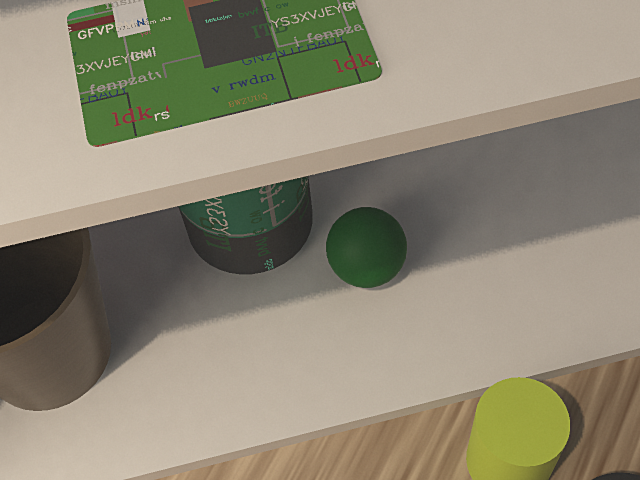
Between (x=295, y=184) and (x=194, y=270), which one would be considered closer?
(x=295, y=184)

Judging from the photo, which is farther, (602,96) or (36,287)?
(36,287)

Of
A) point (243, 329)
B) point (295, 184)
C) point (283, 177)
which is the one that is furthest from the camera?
point (243, 329)

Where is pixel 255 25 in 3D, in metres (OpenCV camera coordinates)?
(-0.019, -0.064, 0.284)

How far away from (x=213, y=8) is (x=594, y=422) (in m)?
0.272

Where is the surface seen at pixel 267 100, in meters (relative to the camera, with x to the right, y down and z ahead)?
(-0.015, -0.040, 0.268)

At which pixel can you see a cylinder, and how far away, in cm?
(517, 431), 39.0 cm

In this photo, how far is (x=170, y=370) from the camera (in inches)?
18.00

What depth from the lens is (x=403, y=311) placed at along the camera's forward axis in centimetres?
46.7

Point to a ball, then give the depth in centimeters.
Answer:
(366, 247), 44.4 centimeters

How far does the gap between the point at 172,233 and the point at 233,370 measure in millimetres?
87

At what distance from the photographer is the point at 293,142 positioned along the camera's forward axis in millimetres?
261

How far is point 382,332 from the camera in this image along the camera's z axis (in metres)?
0.461

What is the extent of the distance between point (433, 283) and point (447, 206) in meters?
0.047

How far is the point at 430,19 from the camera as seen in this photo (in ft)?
0.925

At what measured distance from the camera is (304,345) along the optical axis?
0.460 meters

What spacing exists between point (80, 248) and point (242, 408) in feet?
0.347

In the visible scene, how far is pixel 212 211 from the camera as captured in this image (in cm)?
42.8

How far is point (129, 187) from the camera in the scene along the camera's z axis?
0.256 metres
